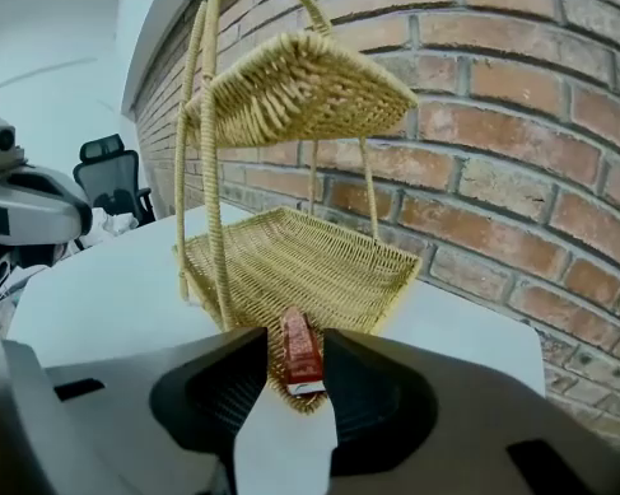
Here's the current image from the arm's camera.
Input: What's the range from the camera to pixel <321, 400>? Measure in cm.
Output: About 10.7 cm from the camera.
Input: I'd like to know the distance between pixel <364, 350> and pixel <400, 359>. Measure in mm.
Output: Around 18 mm.
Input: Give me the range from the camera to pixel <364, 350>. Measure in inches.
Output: Its depth is about 3.4 in.
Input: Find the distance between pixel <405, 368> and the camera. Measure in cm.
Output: Maybe 6.8 cm.
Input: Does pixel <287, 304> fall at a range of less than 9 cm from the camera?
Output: Nope.
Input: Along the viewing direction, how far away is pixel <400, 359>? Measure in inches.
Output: Pixel <400, 359> sits about 2.9 in away.
